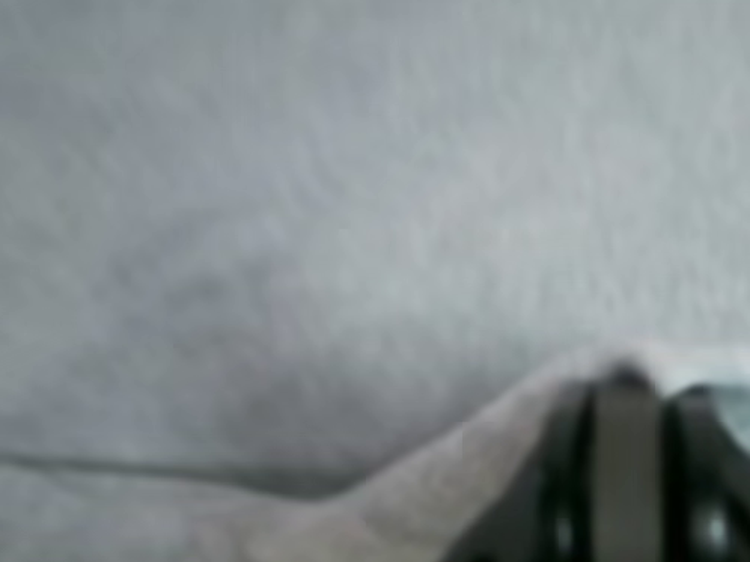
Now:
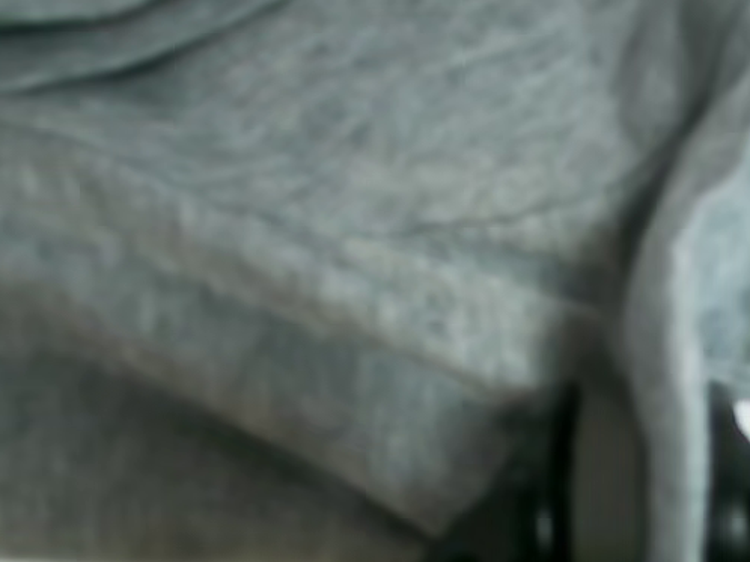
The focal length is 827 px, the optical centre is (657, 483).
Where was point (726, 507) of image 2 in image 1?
on the gripper
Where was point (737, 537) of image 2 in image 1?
on the gripper
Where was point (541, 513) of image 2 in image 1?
on the gripper
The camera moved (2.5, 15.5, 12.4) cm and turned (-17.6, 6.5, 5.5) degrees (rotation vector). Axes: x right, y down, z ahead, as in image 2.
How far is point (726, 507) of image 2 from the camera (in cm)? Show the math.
Match in image 1: it moves with the camera, so can't triangulate
Depth ≈ 9.3 cm
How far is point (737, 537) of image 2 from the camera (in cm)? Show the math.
Match in image 1: it moves with the camera, so can't triangulate
Depth ≈ 9.1 cm
